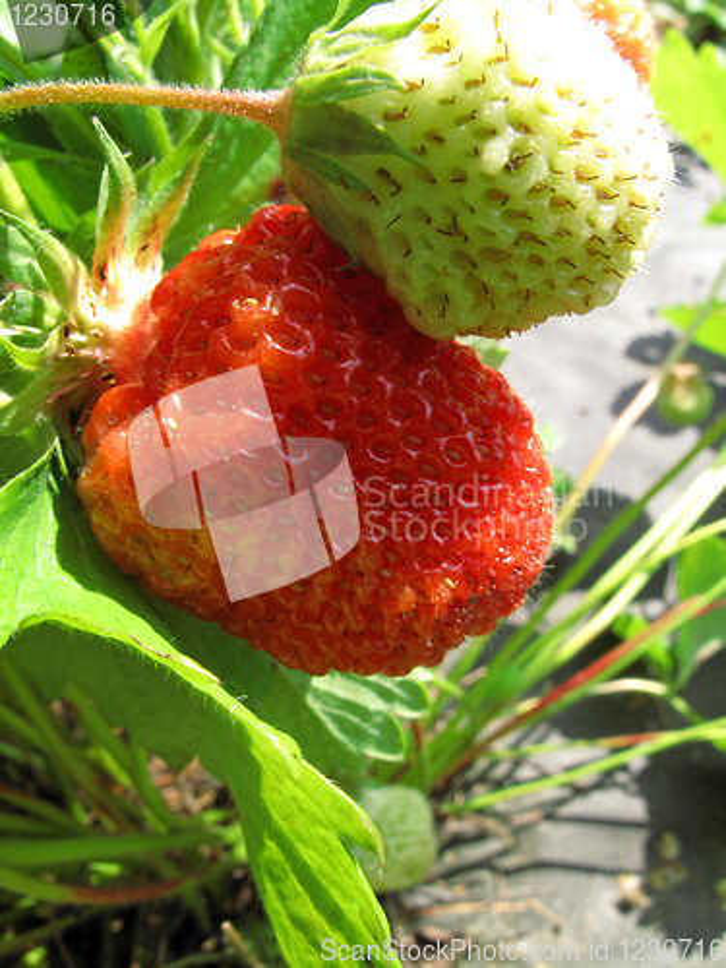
**Please report the distance between the lens and the green sepal at (113,202).
(A) 0.076 meters (B) 0.046 meters**
A

**how far apart the green sepal at (113,202) and the ripe red strawberry at (386,430)
(A) 0.048 meters (B) 0.028 meters**
B

**Estimate the camera's range to the ripe red strawberry at (386,430).
(A) 0.077 meters (B) 0.142 meters (C) 0.042 meters**
A

